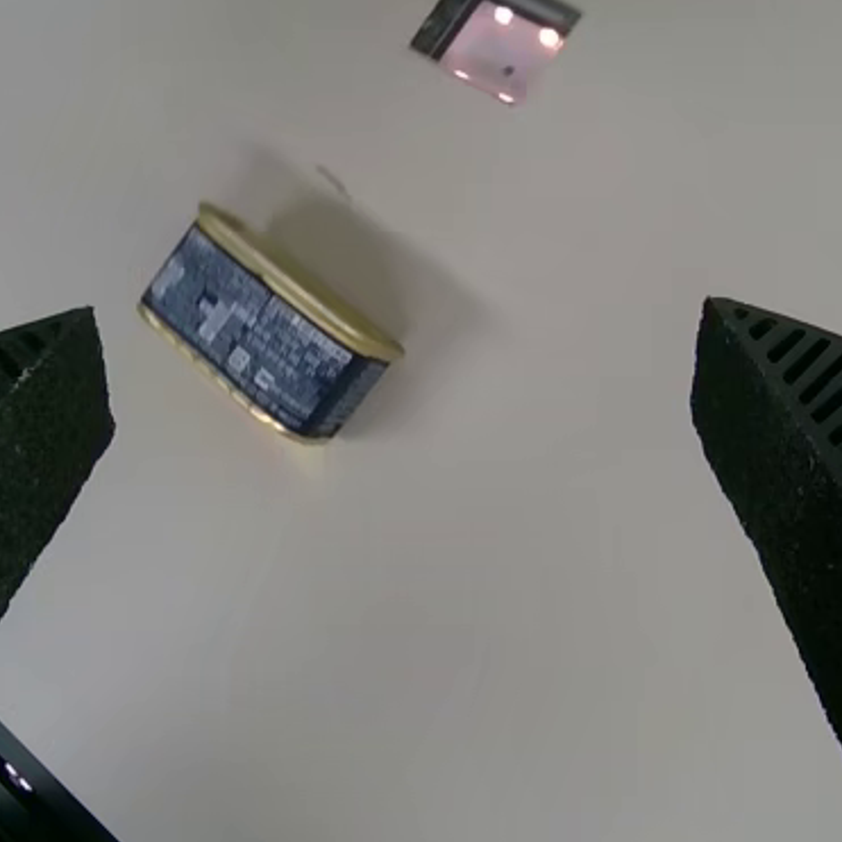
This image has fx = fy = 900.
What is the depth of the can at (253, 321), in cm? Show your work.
True size: about 9.5 cm
Edge pixels: (171, 255), (357, 404)
Size in the image = sqrt((357 - 171)^2 + (404 - 255)^2) = 238 px
Distance = focal length * true size / size in the image = 900 * 9.5 / 238 = 35.9 cm
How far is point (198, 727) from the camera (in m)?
0.38
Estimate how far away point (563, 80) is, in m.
0.39
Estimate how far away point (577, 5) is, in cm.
39.4
